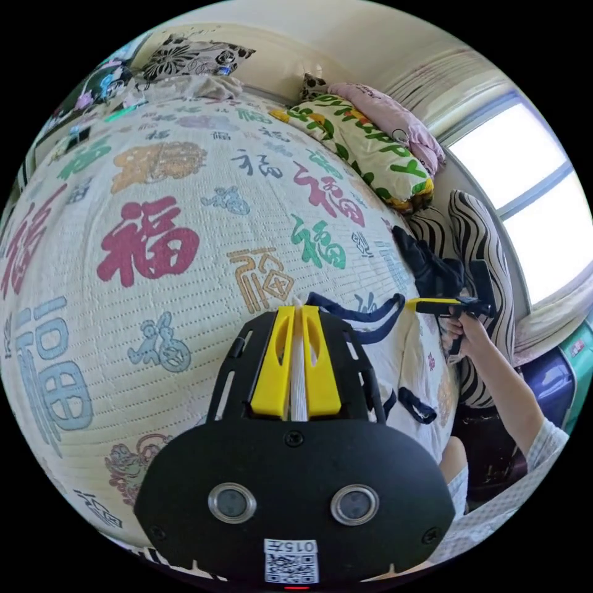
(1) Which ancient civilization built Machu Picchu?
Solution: The Inca
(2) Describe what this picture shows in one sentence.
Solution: A fisheye view from a black gripper with yellow jaws shows a bed with a patterned white cover, pillows at the far side, a bright window, and a person's arm holding a similar device on the right.
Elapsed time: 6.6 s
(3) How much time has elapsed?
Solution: The elapsed time is 6.6 s.
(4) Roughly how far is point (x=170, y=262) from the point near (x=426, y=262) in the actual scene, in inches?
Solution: 26.4
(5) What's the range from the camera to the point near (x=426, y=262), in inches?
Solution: 19.4
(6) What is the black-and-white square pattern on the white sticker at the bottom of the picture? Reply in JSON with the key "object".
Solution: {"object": "QR code"}
